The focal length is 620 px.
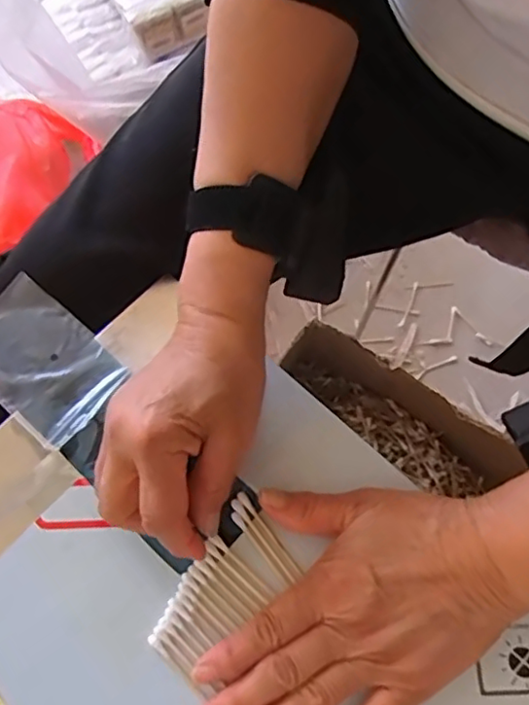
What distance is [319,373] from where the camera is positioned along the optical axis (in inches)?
31.58

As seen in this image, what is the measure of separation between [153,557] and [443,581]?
15.2 cm

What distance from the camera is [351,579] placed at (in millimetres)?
304

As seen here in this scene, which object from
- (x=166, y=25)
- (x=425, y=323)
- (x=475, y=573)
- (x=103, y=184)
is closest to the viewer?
(x=475, y=573)

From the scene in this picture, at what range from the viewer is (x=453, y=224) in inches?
16.29

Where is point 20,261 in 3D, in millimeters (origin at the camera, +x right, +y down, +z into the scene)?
(-155, -58, 385)

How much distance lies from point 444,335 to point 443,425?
0.172 m

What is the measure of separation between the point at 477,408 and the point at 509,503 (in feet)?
1.821

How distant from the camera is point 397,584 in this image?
30.0cm

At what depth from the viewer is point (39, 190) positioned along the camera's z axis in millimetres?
724

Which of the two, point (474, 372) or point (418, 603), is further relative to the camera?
point (474, 372)

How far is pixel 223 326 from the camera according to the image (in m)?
0.301

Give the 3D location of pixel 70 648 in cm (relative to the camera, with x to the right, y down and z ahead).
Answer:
(-10.4, 15.9, 32.9)

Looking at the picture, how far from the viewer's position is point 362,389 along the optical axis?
0.782m

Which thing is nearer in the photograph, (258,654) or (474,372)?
(258,654)

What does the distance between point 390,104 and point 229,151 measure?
0.495 ft

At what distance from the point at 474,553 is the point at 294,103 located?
230 mm

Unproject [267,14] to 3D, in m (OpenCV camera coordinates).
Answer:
(0.001, -0.150, 0.272)

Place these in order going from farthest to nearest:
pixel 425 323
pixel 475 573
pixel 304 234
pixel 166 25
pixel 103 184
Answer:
pixel 425 323 > pixel 166 25 > pixel 103 184 > pixel 304 234 > pixel 475 573

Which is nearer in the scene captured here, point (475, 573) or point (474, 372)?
point (475, 573)

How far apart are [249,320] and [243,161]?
0.077 meters

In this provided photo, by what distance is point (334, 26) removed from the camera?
0.291 m

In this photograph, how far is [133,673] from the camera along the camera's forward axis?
0.328 meters
